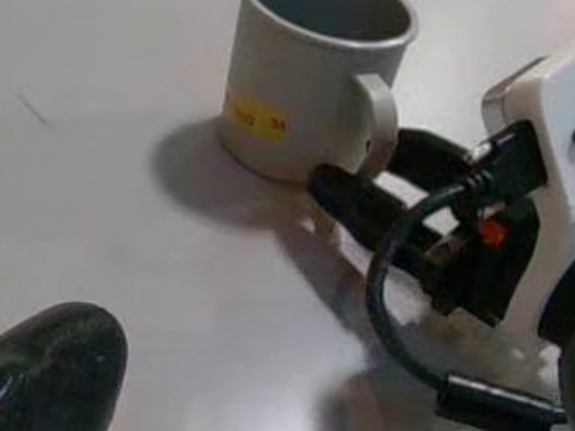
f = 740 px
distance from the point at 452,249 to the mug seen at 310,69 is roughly ten centimetres
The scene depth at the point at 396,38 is thirty-two centimetres.
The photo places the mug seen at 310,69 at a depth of thirty-two centimetres.
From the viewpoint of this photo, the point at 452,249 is twenty-seven centimetres away.
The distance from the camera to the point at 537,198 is twenty-four centimetres.
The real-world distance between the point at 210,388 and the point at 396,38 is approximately sixteen centimetres.
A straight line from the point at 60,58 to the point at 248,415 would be twenty-four centimetres long.
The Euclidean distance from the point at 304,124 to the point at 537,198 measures twelve centimetres.
